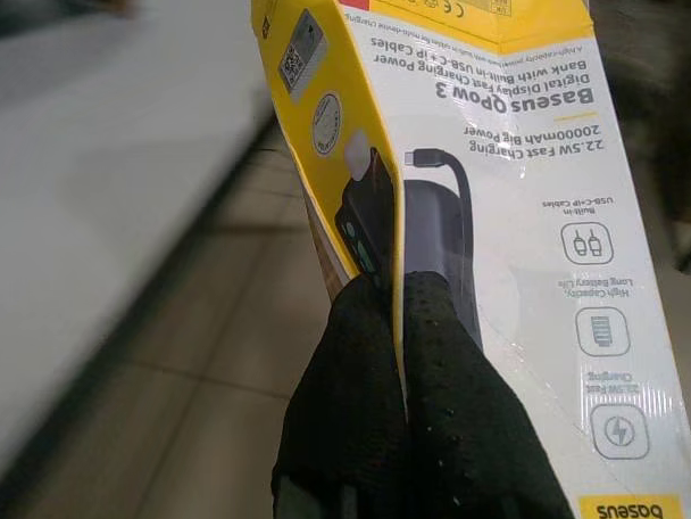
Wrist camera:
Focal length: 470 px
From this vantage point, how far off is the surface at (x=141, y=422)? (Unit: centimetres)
81.7 centimetres.
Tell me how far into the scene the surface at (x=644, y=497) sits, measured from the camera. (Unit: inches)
3.8 inches.
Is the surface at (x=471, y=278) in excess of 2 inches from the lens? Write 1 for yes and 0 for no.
1
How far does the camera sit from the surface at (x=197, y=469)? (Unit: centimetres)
78.3 centimetres.
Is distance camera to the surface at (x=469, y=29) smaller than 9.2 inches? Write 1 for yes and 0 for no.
1
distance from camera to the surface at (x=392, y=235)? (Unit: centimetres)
8.9 centimetres.
